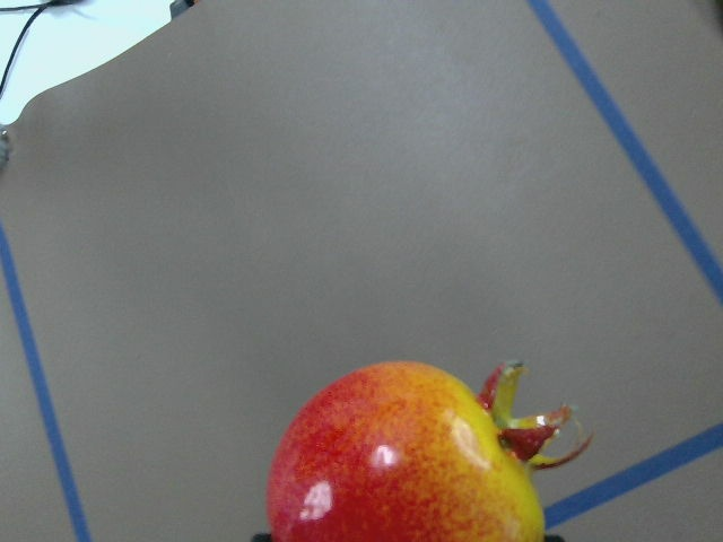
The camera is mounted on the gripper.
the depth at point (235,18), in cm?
37.3 centimetres
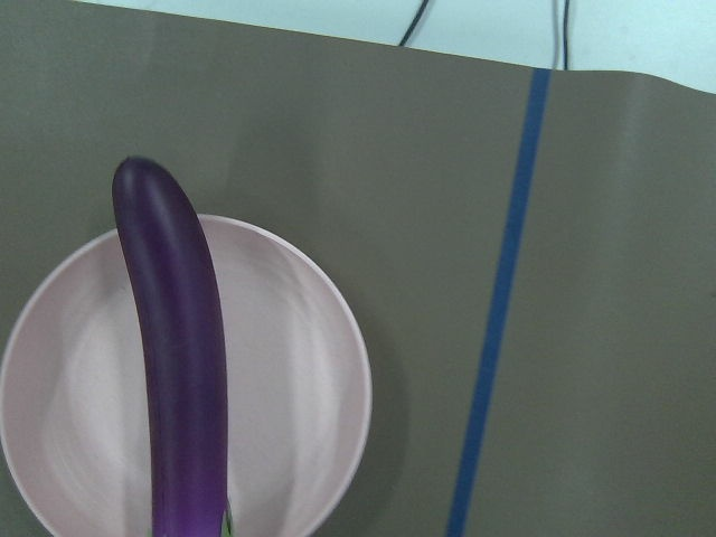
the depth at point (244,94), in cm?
31.0 centimetres
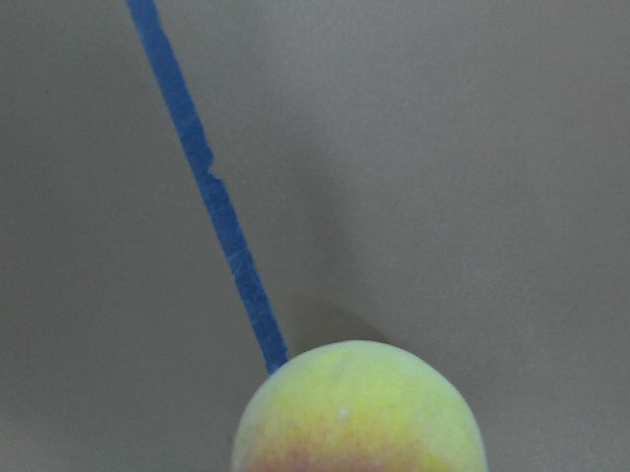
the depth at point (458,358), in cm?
18.6 centimetres
